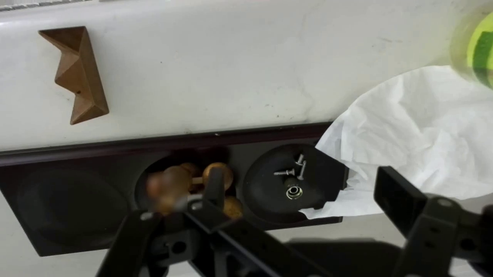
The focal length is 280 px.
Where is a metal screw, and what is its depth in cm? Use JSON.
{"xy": [288, 172], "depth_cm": 25.4}
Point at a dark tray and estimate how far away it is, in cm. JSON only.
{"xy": [71, 186], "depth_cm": 23.6}
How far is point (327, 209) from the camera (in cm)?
23.0
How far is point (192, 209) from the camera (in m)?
0.11
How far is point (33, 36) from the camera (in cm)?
19.1
